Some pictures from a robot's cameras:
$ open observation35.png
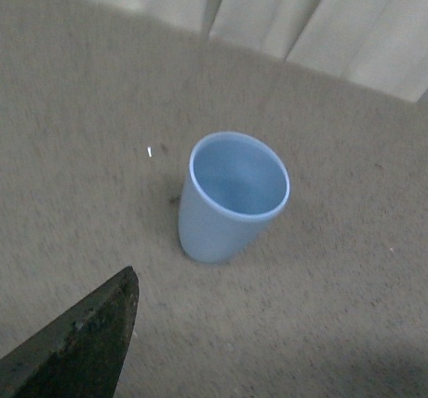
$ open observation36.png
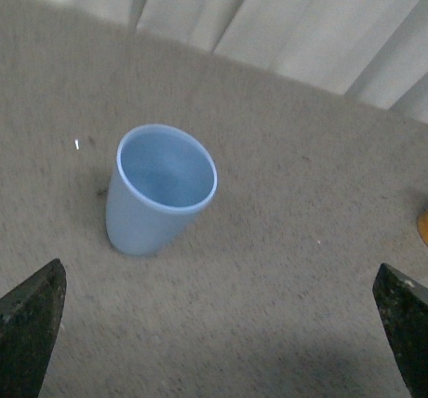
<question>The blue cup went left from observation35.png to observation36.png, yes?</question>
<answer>yes</answer>
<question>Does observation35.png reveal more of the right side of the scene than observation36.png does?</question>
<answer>no</answer>
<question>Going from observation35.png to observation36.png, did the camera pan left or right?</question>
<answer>right</answer>
